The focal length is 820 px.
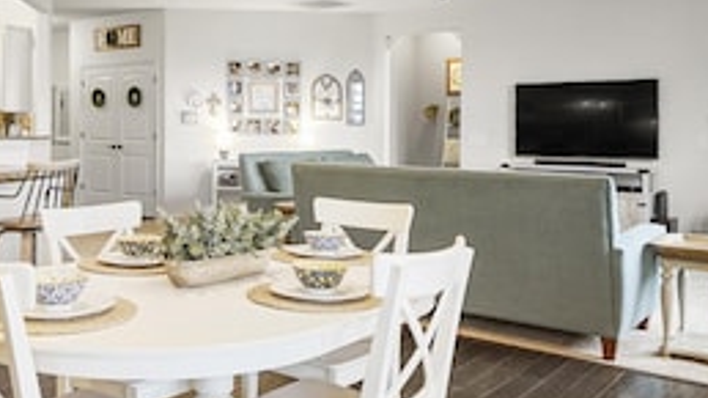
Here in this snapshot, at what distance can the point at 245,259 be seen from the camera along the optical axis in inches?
87.8

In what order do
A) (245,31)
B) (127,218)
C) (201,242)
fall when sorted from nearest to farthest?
1. (201,242)
2. (127,218)
3. (245,31)

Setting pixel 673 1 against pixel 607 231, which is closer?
pixel 607 231

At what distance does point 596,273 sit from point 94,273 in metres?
2.89

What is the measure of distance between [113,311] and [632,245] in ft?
10.8

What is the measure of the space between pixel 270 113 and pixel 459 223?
221 inches

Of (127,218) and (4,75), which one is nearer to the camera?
(127,218)

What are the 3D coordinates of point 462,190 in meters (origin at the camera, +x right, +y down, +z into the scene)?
(0.58, -0.05, 4.75)

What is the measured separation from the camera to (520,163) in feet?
31.5

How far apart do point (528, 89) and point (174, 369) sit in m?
8.33

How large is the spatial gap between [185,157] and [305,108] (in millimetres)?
1656

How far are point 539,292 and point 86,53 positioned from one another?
7.54 meters

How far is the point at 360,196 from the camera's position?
5148mm

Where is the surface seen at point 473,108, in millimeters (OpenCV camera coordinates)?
(1331, -1054, 9831)

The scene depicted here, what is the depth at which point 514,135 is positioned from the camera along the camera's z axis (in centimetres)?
963

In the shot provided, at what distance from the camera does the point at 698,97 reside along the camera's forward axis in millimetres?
8605

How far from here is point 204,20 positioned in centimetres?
964

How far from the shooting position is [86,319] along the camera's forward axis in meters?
1.73

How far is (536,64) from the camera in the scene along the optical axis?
9437 mm

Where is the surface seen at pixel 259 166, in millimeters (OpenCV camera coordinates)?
(-1005, -341, 8399)

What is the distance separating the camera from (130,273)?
2285 mm

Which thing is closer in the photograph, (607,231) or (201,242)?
(201,242)

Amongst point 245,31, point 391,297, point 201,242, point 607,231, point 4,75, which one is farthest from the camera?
point 245,31
